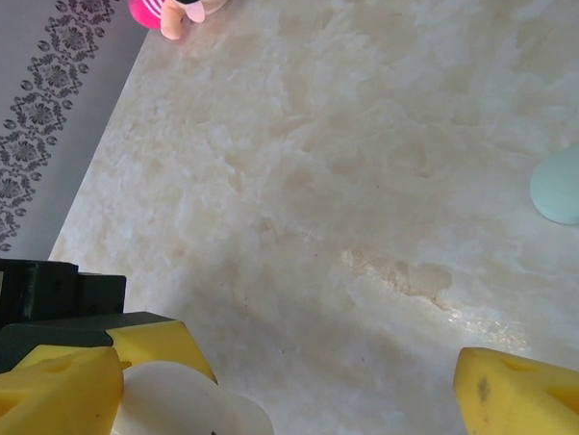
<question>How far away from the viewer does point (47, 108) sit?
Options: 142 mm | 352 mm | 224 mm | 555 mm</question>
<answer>555 mm</answer>
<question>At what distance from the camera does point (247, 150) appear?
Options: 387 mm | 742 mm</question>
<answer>387 mm</answer>
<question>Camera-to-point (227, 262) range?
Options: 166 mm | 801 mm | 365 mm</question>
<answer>365 mm</answer>
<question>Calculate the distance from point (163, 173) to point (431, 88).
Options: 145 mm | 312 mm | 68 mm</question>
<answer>312 mm</answer>
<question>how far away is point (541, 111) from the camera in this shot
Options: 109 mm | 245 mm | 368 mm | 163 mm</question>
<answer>245 mm</answer>
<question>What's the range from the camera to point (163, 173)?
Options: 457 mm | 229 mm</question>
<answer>457 mm</answer>
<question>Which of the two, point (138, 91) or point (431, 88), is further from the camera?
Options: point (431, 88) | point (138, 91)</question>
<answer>point (138, 91)</answer>
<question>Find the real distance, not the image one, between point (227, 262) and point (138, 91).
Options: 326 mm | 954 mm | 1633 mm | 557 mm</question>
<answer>326 mm</answer>
